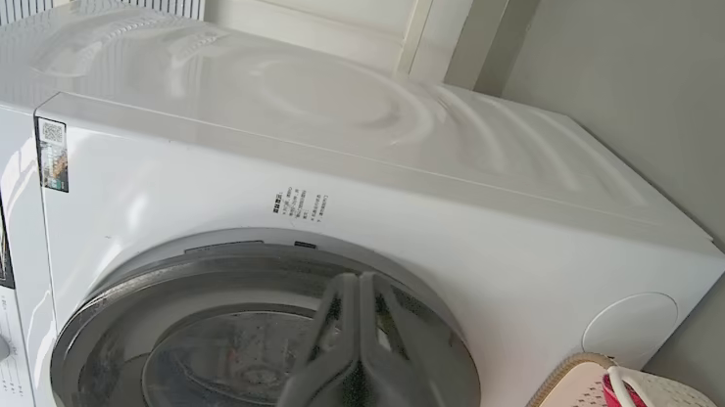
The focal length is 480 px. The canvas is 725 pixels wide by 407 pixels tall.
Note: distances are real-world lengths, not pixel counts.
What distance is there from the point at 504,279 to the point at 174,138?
34.9 cm

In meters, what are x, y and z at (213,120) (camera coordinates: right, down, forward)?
(-0.145, -0.079, 0.468)

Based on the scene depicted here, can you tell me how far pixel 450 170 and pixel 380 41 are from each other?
100.2 centimetres

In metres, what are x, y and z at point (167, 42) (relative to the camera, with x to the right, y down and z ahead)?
(-0.261, -0.214, 0.651)

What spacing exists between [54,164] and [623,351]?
0.634 m

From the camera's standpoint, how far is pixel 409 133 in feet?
1.976

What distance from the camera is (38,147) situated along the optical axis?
1.326 feet

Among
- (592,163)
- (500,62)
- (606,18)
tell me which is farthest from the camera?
(500,62)

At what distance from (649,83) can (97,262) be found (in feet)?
2.605

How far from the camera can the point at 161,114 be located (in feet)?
1.464

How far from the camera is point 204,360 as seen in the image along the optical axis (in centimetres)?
56.9

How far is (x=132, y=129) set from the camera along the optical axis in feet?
1.345

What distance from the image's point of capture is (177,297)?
45.8cm

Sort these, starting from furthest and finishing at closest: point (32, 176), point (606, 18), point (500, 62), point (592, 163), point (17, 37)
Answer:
point (500, 62) > point (606, 18) > point (592, 163) > point (17, 37) > point (32, 176)

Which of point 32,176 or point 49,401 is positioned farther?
point 49,401

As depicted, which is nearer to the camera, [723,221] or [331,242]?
[331,242]

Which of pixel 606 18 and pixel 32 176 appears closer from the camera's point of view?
pixel 32 176

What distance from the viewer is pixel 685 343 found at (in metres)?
0.568

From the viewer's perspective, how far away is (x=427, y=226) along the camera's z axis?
0.468 meters

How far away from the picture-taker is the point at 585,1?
100.0 cm

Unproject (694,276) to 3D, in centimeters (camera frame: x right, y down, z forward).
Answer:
(35.8, 7.9, 52.4)

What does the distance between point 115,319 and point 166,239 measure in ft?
0.321

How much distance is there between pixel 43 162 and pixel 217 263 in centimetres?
17.3
